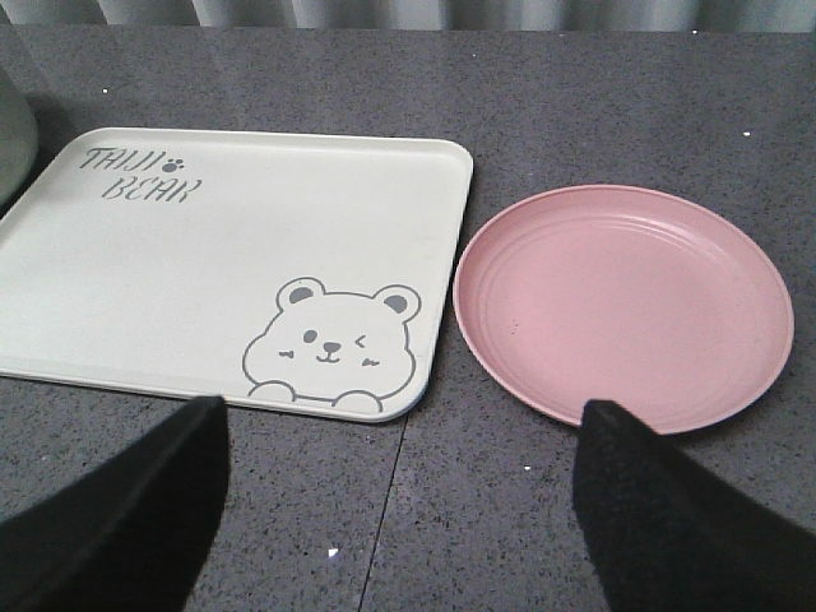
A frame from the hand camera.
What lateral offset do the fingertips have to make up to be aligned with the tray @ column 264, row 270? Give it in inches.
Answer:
4.0 inches left
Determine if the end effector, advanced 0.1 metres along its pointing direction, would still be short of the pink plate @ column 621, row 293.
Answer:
Yes
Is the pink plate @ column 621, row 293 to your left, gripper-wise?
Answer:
No
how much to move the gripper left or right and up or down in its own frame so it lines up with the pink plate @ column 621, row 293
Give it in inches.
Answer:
5.6 inches right, 3.2 inches down
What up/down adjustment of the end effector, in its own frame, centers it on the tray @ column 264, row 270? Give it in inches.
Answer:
3.3 inches down
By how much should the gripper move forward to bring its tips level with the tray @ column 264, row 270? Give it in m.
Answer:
0.337 metres
